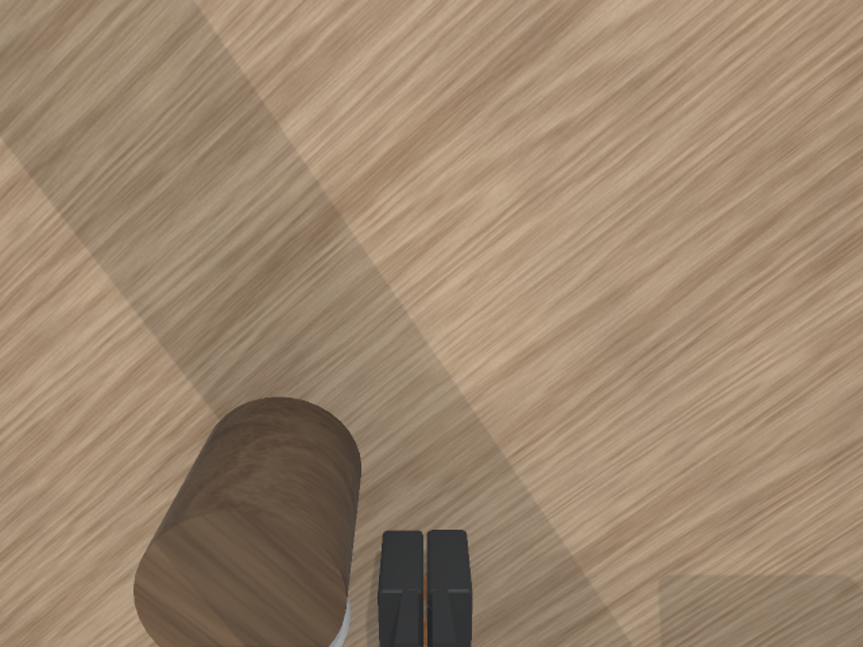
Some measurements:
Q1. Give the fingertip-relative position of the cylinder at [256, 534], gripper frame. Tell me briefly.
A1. 0.033 m left, 0.031 m up and 0.028 m back, gripper frame.

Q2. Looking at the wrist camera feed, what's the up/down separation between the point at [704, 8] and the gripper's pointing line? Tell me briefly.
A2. The point at [704, 8] is 0.129 m up.

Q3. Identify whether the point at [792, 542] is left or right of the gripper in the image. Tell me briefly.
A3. Right, as far as I can tell.

